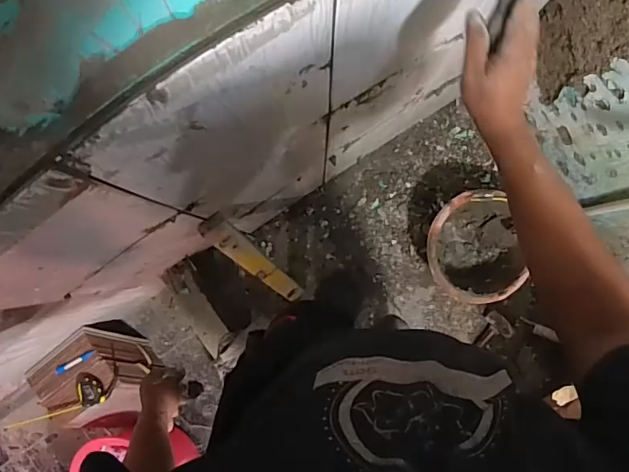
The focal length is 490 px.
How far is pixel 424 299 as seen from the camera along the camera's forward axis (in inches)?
53.84

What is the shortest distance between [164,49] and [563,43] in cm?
83.6

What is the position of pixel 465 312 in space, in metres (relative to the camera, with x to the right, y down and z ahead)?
(0.427, 0.225, 1.357)

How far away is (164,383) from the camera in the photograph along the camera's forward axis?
0.636 m

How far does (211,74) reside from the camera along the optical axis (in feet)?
1.190

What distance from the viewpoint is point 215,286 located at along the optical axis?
4.232 ft

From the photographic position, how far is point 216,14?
0.310m

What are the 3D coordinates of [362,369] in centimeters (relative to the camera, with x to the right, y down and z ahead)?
(3.2, 9.5, 33.8)

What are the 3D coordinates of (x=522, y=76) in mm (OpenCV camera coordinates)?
(182, -141, 391)

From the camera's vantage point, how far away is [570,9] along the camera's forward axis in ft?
2.483

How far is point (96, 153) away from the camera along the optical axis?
36.1 cm

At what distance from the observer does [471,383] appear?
1.069 ft

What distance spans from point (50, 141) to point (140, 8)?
123mm

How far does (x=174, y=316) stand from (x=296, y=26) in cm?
121.9

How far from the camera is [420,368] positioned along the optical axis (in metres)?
0.334
